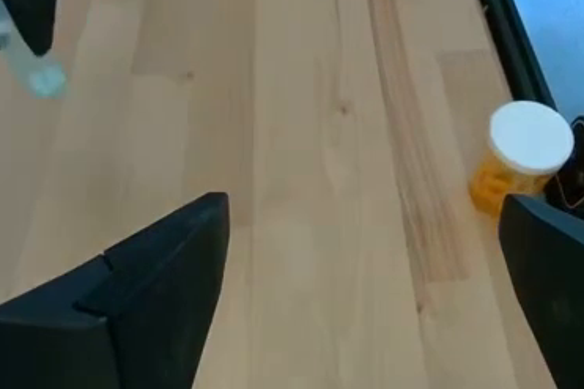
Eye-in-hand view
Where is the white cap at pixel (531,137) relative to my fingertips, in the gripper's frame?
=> right 10.6 centimetres, down 4.1 centimetres and forward 16.4 centimetres
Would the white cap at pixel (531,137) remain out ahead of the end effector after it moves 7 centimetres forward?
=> yes
